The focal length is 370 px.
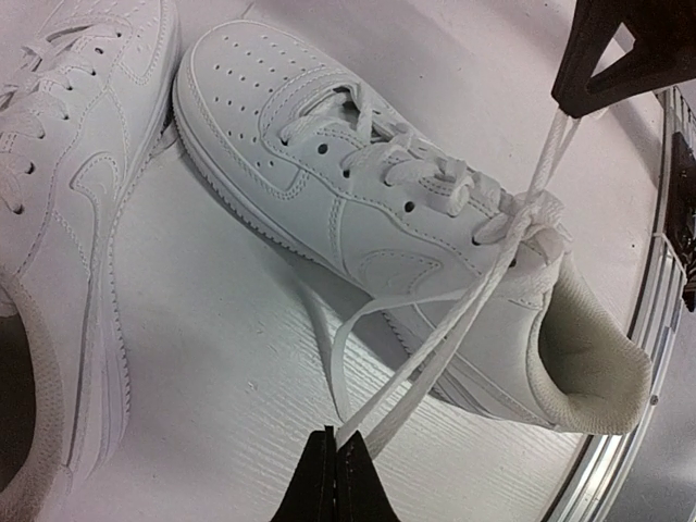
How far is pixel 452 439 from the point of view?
0.710 feet

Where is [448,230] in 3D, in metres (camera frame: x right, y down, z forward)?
(0.039, -0.009, 0.127)

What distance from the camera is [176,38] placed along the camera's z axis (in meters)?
0.173

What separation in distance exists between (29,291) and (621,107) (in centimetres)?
53.5

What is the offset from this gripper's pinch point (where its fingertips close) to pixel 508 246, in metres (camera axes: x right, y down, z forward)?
(0.054, -0.054, 0.017)

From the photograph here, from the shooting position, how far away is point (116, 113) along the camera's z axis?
0.403ft

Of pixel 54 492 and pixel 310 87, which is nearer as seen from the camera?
pixel 54 492

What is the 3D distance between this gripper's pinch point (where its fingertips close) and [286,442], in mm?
111

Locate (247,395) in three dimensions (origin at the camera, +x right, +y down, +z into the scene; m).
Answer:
(-0.049, 0.075, 0.185)

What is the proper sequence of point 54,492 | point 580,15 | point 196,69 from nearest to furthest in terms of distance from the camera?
point 54,492 → point 580,15 → point 196,69

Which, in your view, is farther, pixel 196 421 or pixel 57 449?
pixel 196 421

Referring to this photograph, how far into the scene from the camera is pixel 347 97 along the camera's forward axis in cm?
14.9

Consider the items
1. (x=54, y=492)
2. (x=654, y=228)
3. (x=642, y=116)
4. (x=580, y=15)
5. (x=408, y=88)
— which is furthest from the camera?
(x=642, y=116)

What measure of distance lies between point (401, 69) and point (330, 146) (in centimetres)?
14.1

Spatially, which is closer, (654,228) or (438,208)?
(438,208)

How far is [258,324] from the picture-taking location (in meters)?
0.191

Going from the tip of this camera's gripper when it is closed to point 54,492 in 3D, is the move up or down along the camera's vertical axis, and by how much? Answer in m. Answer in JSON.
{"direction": "down", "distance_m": 0.025}

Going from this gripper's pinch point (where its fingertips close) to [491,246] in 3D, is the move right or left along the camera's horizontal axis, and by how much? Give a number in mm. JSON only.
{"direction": "right", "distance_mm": 52}

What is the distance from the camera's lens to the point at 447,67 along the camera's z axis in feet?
0.825

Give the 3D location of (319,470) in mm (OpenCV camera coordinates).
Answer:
(-4, 47, 71)

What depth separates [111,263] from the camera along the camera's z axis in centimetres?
16.9

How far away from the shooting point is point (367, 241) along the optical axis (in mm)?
145

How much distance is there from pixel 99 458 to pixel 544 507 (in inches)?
13.10

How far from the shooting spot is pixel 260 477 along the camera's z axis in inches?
7.08

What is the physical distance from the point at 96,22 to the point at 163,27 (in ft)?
0.132

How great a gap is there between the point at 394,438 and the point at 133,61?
0.243 m

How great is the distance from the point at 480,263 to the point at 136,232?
0.167m
